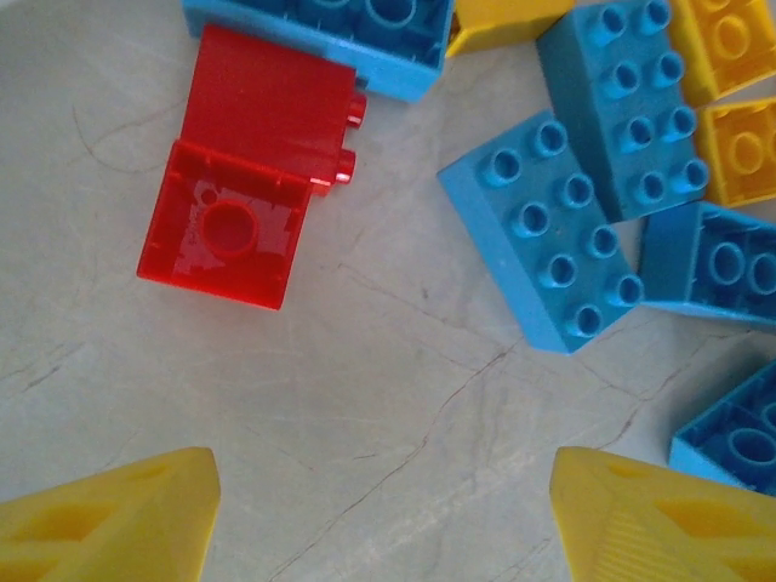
**To drag the red brick @ [249, 133] away from the blue brick @ [547, 230], should I pull it leftward in the picture?**
yes

**If something is placed just left of the blue brick @ [547, 230] in the picture, is it on the side of the blue brick @ [547, 230] that faces the red brick @ [249, 133]?**
yes

